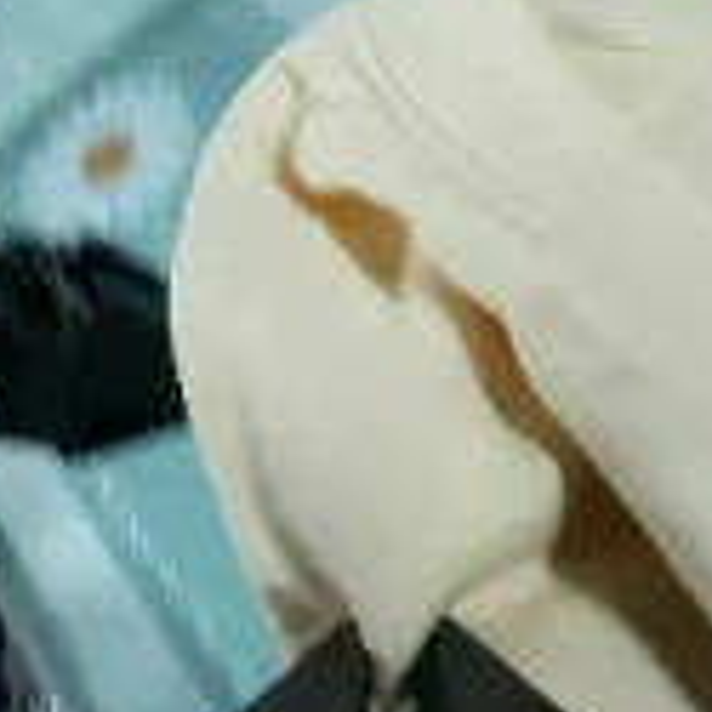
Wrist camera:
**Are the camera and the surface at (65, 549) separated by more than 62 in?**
no

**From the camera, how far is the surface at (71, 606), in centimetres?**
66.4 cm

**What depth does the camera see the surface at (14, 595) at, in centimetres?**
67.3 cm

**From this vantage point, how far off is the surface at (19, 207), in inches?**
32.1 in

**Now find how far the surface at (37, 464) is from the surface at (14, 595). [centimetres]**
7.6 cm

